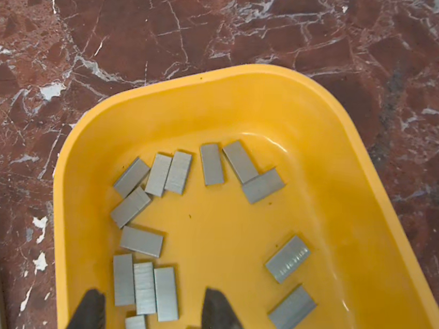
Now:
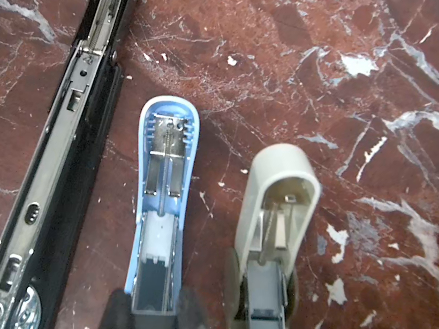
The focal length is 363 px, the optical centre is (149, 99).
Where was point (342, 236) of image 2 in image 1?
[43, 221]
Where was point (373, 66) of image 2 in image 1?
[62, 86]
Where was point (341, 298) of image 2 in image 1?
[43, 266]
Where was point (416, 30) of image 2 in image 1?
[92, 47]
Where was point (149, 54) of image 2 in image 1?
out of view
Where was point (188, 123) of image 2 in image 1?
out of view
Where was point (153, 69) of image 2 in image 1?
out of view
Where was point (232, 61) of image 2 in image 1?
out of view
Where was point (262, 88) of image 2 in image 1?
out of view
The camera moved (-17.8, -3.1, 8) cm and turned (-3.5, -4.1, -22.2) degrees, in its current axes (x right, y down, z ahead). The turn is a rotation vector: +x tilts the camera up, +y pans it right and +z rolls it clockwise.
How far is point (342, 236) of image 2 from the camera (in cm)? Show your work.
Match in image 1: (43, 221)
Lens distortion: small, but non-square pixels can throw off triangulation
Estimated depth ≈ 18.5 cm
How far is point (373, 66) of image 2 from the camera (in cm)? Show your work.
Match in image 1: (62, 86)
Lens distortion: small
Without the rotation = (62, 86) rotated by (3.5, 4.1, 22.2) degrees = (103, 38)
Parallax in x = 103 - 373 = -270 px
Pixels from centre = 103 - 149 = -46 px
Depth = (focal length · move right - pixels from centre · move ahead) / parallax = (363 · (-17.8) - (-46) · 8) / (-270) = (-6461.4 - (-368)) / (-270) = -6093.4 / (-270) = 22.6 cm
